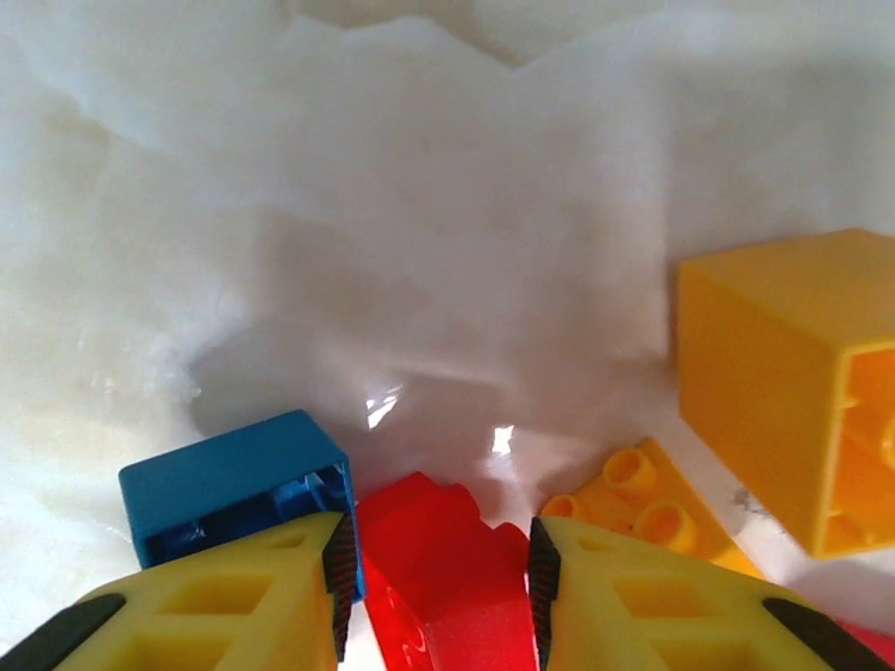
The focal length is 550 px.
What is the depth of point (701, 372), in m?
0.095
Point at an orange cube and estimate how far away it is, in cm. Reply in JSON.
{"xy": [783, 378], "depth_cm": 7.2}
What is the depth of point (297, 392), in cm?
10.4
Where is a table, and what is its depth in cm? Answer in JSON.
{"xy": [420, 210], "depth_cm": 9.2}
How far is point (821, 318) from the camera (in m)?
0.067
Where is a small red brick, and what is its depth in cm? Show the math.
Position in the image: (445, 552)
Edge pixels: (366, 580), (527, 567)
Size in pixels = sqrt((527 - 366)^2 + (580 - 567)^2) = 162 px
Physical size ≈ 2.9 cm
Depth = focal length * physical size / size in pixels = 550 * 2.9 / 162 = 9.8 cm
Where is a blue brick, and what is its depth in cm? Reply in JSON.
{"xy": [235, 482], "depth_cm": 8.6}
